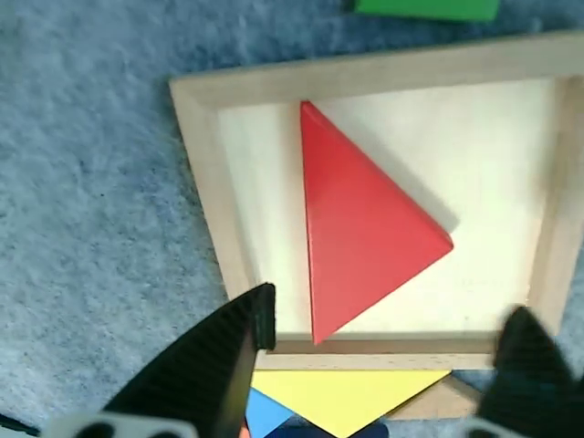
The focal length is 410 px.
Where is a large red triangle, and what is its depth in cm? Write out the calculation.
Position in the image: (365, 229)
Opposite edges: (305, 222), (430, 215)
Size in the image = √((430 − 305)² + (222 − 215)²) = 125 px
True size ≈ 4.1 cm
Distance = focal length × true size ÷ size in the image = 410 × 4.1 ÷ 125 = 13.4 cm
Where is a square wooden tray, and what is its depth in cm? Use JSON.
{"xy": [203, 174], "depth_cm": 13.3}
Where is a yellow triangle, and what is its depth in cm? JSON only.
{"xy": [347, 393], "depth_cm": 18.0}
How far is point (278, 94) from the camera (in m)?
0.118
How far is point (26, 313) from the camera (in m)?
0.186
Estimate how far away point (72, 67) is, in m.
0.128
